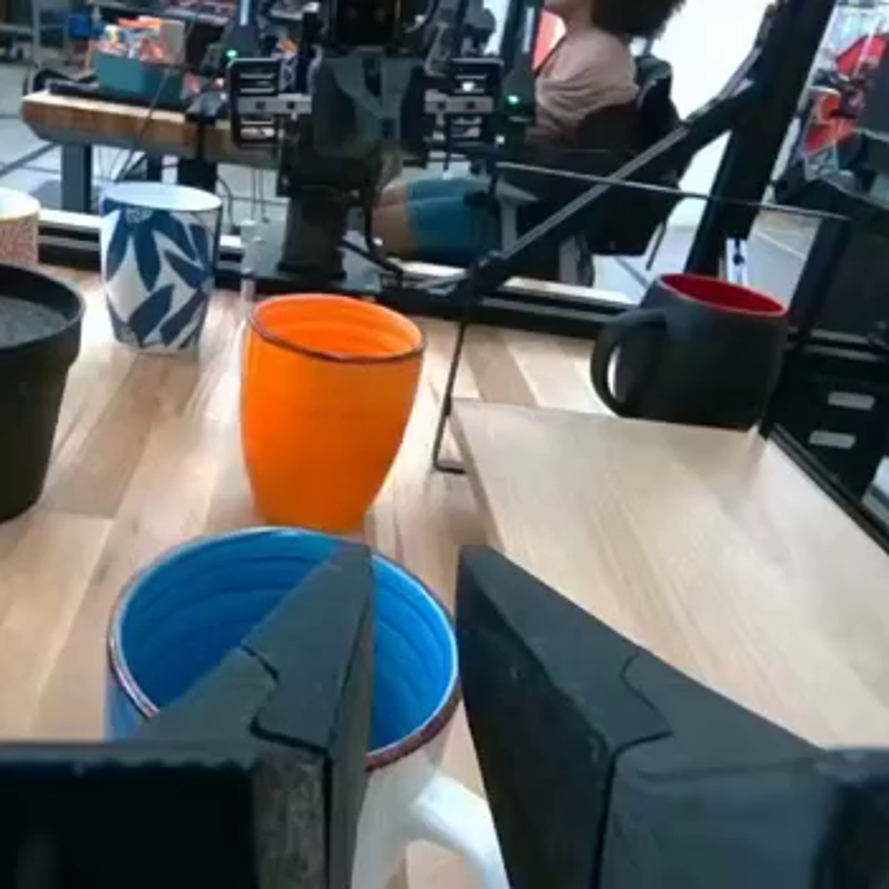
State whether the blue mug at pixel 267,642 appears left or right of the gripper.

left

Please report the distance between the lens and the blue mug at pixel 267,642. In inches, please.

3.0 inches

